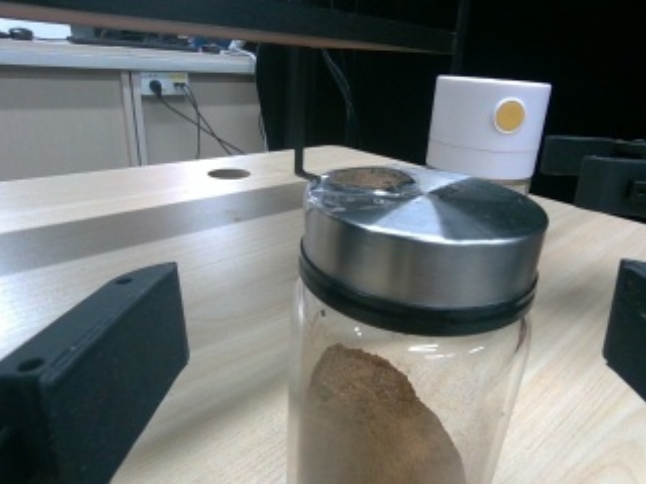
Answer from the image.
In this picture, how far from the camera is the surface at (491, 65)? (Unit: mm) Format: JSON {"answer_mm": 1125}
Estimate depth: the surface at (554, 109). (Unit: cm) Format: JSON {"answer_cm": 103.4}
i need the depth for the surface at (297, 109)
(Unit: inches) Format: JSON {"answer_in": 19.5}
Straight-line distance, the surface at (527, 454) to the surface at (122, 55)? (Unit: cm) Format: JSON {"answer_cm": 173.2}
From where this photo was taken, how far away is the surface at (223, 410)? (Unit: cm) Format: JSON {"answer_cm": 18.4}
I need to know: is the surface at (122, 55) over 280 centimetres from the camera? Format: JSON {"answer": false}
